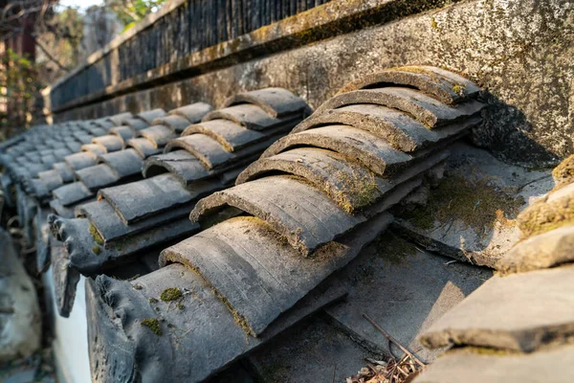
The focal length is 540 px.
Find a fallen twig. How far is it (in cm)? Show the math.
Pixel: (393, 340)
Edges: (363, 314), (424, 366)
Span in pixels = √((424 − 363)² + (366 − 314)²) = 80 px
Physical span ≈ 10.5 cm
Depth = focal length × physical span / span in pixels = 540 × 10.5 / 80 = 70.9 cm
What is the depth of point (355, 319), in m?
0.740
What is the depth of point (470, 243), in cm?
79.2
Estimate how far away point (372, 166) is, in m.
0.786
